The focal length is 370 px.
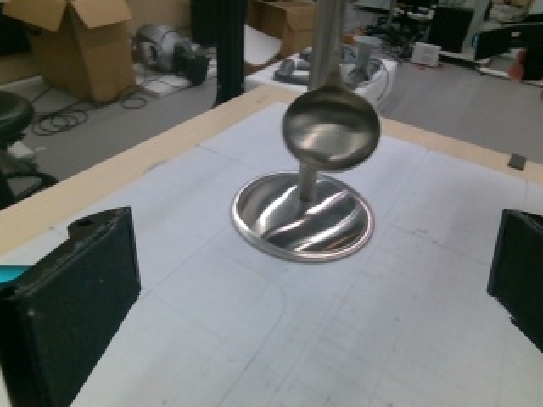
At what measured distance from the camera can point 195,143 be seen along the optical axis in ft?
1.71

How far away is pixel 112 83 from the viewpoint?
6.919ft

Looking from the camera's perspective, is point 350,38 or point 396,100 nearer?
point 396,100

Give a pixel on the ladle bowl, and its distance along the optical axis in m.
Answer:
(331,129), 0.283 m

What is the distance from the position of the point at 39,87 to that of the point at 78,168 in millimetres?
1046

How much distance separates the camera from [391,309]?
0.29m

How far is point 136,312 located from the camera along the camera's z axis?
279mm

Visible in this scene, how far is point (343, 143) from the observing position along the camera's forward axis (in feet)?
0.93

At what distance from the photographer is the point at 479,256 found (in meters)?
0.35

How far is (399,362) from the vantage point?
10.20 inches

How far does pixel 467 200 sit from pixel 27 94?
2.46 meters

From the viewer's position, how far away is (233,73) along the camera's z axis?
1402 millimetres

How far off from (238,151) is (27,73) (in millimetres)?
2453

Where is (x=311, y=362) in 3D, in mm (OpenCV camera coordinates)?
(28, 111, 255)

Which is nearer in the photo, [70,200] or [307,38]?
[70,200]

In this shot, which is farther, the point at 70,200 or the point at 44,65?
the point at 44,65

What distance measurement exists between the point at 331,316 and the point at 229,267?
96 millimetres

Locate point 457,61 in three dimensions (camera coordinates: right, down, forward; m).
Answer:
(1.617, -1.232, 3.161)
